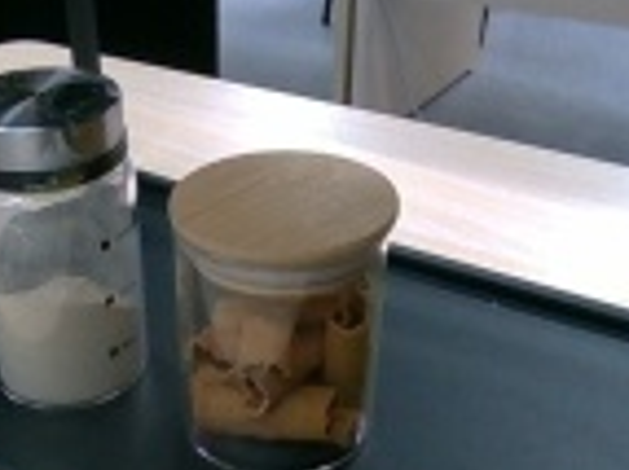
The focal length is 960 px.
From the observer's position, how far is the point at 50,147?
1.017 feet

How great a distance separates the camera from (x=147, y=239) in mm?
479

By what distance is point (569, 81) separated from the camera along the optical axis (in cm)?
252.1

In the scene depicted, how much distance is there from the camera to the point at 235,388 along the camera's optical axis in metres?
0.317

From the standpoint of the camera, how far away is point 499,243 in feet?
1.645

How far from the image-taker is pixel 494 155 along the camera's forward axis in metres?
0.593

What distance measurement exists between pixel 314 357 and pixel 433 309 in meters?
0.130

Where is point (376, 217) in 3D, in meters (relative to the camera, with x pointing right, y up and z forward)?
(0.018, 0.005, 0.307)

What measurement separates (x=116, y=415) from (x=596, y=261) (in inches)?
9.97

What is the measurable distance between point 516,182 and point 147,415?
0.937 ft

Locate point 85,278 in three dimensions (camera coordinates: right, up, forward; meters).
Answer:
(-0.083, -0.016, 0.339)

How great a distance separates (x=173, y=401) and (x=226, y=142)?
0.886ft

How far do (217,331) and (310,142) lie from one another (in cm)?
31.2

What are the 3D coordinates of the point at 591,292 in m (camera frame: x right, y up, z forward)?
(0.124, -0.028, 0.461)

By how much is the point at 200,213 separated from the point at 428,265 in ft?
0.556

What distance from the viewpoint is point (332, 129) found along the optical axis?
62.6cm

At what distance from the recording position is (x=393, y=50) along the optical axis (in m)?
2.117

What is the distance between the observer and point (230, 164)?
0.334 meters
